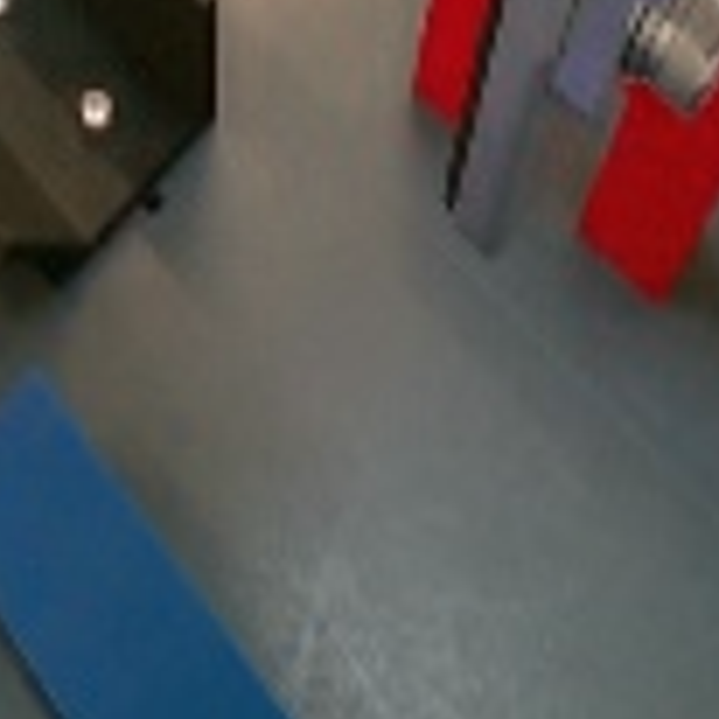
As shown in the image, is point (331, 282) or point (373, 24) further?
point (373, 24)

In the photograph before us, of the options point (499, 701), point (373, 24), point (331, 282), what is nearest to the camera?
point (499, 701)

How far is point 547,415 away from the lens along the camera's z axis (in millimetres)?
333

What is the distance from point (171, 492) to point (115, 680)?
0.062 metres

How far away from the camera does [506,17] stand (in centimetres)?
12.4

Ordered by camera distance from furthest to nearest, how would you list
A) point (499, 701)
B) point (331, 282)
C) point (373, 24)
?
point (373, 24) → point (331, 282) → point (499, 701)

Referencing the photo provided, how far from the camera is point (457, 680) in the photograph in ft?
0.994

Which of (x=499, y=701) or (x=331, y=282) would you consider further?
(x=331, y=282)

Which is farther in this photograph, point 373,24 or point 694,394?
point 373,24

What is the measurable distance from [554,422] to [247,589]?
9.8 centimetres

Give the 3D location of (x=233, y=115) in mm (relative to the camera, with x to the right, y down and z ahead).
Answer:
(-41, -60, 354)

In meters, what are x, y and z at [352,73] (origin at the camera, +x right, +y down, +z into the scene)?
(-0.002, -0.073, 0.367)

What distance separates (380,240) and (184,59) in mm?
74

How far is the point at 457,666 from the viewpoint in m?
0.304

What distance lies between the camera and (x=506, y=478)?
0.325 metres

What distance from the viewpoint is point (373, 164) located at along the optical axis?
355 mm

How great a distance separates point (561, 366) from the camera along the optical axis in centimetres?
34.0

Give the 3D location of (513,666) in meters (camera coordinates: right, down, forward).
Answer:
(0.039, 0.060, 0.307)

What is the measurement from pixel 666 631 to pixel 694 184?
0.091m

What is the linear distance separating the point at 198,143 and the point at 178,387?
0.066 metres

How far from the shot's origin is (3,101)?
1.104 ft

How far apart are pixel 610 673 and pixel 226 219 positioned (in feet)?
0.475

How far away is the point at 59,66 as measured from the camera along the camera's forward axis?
1.128 ft
